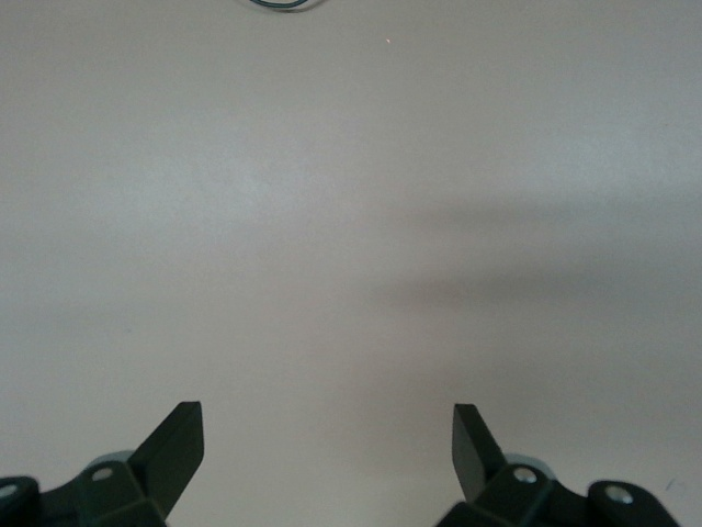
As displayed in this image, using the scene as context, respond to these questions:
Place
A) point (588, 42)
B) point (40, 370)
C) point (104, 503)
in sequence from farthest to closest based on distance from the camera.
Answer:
point (40, 370) > point (588, 42) > point (104, 503)

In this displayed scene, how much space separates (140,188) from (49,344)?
257 millimetres

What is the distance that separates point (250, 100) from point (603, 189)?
45.1cm

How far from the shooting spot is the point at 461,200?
0.533 meters

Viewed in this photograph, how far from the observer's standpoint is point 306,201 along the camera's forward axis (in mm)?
543

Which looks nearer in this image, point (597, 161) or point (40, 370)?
point (597, 161)

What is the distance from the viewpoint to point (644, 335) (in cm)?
55.1

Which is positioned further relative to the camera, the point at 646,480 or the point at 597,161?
the point at 646,480

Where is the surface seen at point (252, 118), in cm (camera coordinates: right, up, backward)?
(-12.6, 18.9, -53.0)

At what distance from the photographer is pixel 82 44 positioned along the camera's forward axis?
20.76 inches

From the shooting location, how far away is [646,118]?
50.9 centimetres

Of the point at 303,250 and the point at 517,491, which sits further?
the point at 303,250

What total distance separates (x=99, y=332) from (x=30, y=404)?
0.508 feet

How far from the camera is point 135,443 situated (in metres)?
0.629

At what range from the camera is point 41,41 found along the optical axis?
0.530m

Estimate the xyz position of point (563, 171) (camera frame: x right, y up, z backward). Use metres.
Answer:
(0.258, 0.120, -0.521)

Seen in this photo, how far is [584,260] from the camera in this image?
21.14 inches

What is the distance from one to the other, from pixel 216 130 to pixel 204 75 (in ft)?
0.221

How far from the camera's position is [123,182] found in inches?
21.62

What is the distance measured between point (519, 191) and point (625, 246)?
0.153 metres

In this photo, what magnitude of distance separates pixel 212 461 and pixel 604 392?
1.831 ft

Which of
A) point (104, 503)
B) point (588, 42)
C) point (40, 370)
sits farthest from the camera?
point (40, 370)

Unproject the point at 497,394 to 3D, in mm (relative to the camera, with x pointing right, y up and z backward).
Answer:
(193, -169, -572)
